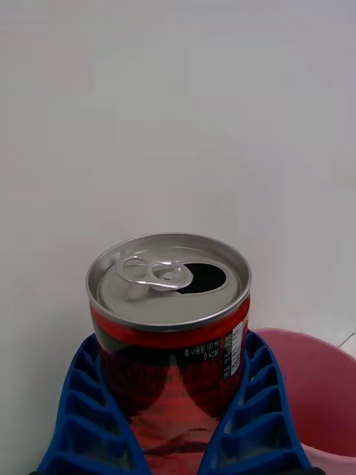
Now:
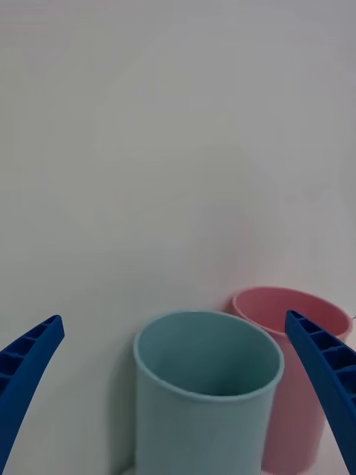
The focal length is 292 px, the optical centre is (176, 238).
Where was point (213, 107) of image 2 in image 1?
[210, 66]
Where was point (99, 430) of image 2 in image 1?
out of view
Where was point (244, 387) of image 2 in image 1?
out of view
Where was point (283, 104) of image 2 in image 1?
[311, 74]
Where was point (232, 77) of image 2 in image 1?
[244, 18]
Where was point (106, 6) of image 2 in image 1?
out of view
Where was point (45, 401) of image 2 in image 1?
out of view
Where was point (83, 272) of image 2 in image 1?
out of view
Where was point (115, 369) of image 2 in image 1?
out of view
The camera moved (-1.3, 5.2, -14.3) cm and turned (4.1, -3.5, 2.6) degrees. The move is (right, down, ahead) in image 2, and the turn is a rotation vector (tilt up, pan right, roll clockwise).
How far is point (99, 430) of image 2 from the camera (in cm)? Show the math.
Same point in image 1: out of view, so can't triangulate
Depth by eye ~ 36.8 cm
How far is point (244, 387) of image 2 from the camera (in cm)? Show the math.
Same point in image 1: out of view, so can't triangulate
Depth by eye ~ 37.9 cm
